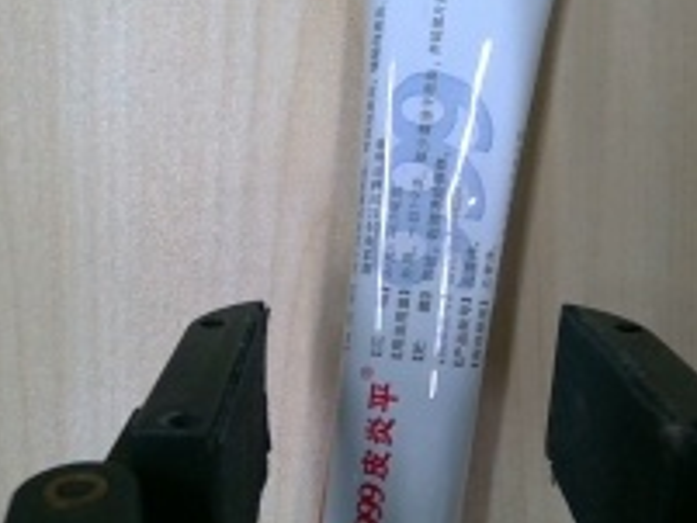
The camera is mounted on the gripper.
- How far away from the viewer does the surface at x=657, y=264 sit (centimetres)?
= 12.5
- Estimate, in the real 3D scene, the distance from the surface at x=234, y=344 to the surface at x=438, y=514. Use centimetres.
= 4.4
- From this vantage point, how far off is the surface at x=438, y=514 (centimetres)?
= 11.0
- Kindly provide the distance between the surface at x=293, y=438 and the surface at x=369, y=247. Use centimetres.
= 3.9
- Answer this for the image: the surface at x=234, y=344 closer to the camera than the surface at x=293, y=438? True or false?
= true
